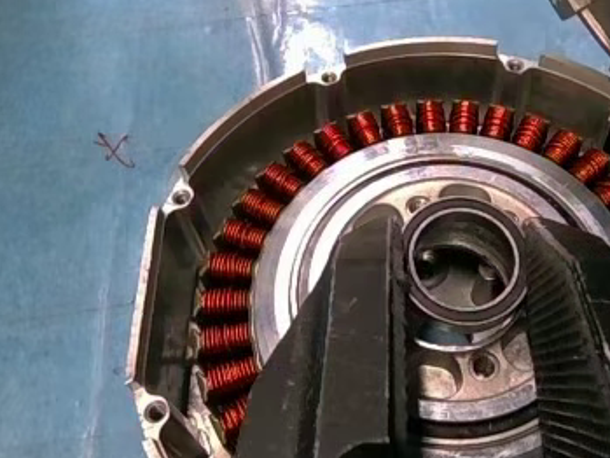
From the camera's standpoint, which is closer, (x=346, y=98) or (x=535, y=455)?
(x=535, y=455)

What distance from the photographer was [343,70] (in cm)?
12.6

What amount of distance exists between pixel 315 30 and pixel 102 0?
60 millimetres

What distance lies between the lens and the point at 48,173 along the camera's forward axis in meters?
0.16

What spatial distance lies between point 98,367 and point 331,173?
2.31 inches

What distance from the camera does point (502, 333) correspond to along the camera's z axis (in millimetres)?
91

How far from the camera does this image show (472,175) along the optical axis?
114mm

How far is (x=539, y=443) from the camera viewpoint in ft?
0.29

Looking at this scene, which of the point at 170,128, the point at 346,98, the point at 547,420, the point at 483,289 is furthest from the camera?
the point at 170,128

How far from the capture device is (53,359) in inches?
5.49

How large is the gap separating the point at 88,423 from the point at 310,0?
11.6cm

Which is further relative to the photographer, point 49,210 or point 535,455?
point 49,210

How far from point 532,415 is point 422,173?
0.144 ft

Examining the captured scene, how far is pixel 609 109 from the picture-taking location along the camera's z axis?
0.12 metres

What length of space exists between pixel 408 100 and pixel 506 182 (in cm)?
2.9

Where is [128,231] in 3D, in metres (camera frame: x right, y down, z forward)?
(-0.037, 0.000, 0.152)

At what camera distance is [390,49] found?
12.5 cm

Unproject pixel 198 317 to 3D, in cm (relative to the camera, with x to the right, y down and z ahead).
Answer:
(-1.6, 1.4, 11.2)

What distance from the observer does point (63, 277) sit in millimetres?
148

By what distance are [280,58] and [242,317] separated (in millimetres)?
85

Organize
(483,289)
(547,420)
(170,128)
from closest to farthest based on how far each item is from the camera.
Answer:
(547,420)
(483,289)
(170,128)

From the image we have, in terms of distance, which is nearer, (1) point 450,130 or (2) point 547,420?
(2) point 547,420

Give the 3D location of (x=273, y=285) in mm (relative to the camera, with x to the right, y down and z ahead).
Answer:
(-4, 9, 110)
